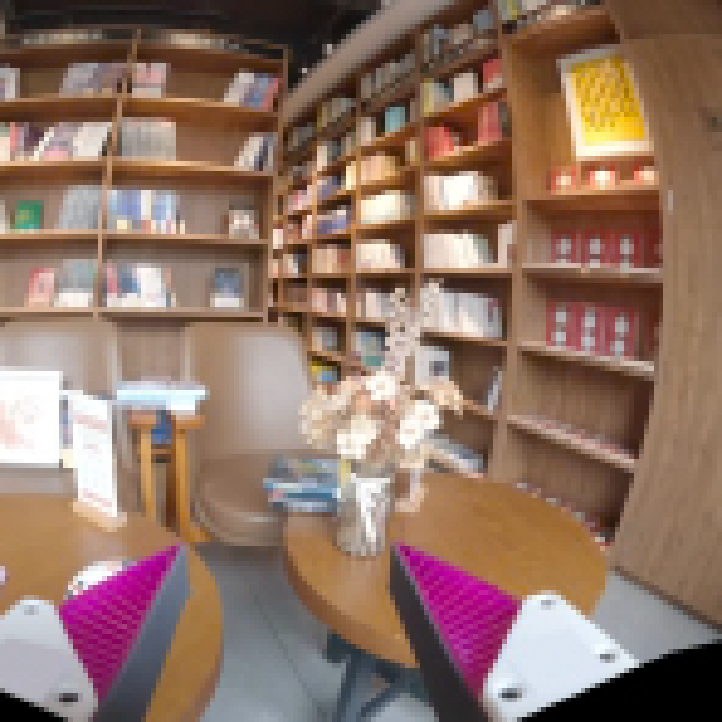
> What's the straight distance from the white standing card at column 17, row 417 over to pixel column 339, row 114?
3.76 metres
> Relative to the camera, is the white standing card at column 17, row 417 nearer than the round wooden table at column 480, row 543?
no
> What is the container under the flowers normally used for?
Holding flowers
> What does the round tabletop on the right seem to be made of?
Wood
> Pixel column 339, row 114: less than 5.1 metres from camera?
yes
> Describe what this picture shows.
Two gripper fingers with magenta pads reach toward round tables and brown chairs in a room lined with tall bookshelves.
